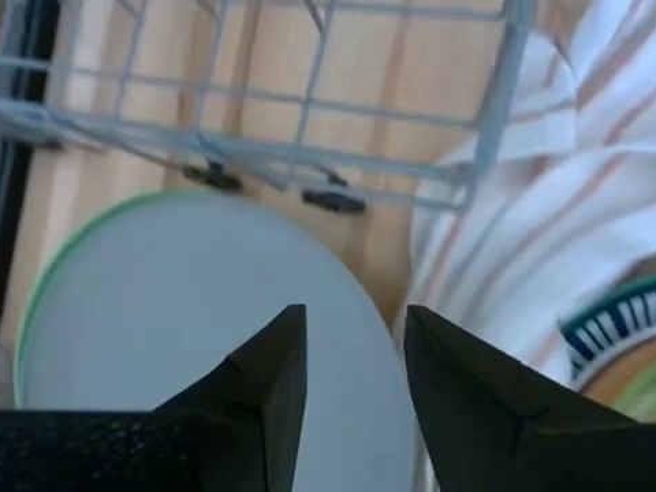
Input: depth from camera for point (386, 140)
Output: 0.322 m
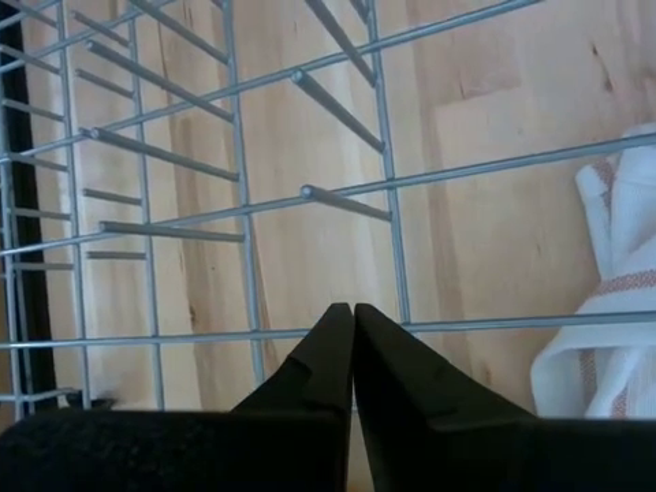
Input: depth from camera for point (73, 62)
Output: 0.339 m
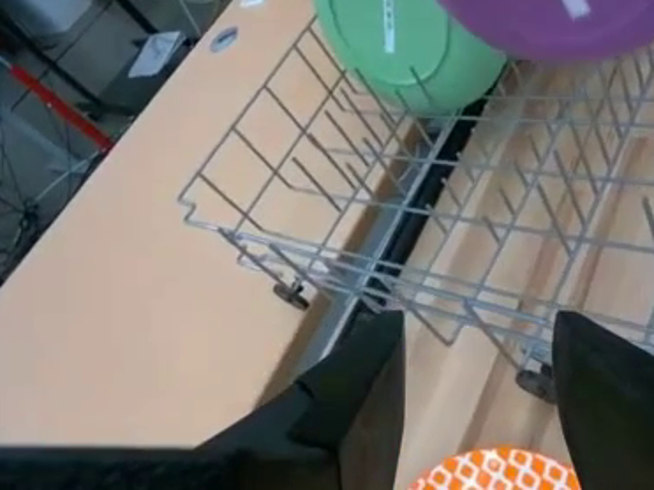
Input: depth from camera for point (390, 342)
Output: 0.090 m
